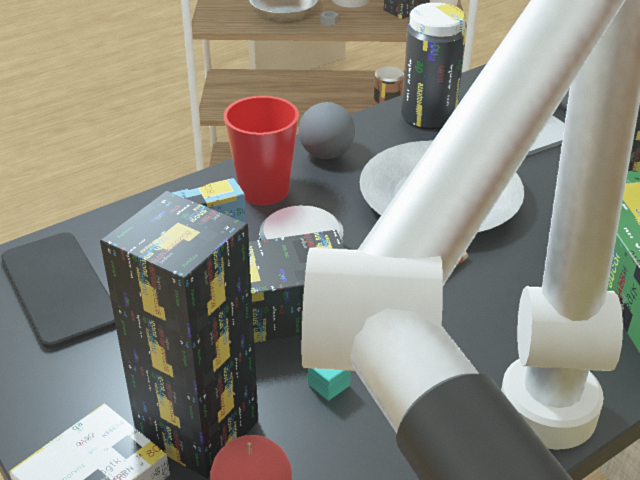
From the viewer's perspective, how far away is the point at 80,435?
711 millimetres

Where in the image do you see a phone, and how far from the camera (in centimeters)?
(59, 289), 87.5 centimeters

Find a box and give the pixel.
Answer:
(185, 326)

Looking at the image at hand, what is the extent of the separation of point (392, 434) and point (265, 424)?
10.7cm

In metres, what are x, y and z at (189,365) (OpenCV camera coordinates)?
(-0.092, 0.089, 0.635)

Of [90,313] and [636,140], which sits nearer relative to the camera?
[90,313]

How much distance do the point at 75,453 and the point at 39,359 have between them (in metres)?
0.145

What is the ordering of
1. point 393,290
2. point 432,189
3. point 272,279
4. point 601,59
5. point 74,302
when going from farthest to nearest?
point 74,302 → point 272,279 → point 601,59 → point 432,189 → point 393,290

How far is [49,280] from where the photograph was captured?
2.906ft

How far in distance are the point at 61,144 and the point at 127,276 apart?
215.6cm

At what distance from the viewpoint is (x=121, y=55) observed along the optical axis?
3.103 m

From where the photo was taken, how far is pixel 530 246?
3.103ft

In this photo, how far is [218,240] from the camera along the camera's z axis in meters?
0.613

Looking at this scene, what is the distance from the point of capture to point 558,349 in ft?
2.226

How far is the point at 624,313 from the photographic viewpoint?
84.6cm

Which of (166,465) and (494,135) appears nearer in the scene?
(494,135)

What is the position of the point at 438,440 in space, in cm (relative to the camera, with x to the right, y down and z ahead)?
(5.1, 8.6, 38.6)

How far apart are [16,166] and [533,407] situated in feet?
7.013

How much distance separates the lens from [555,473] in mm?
369
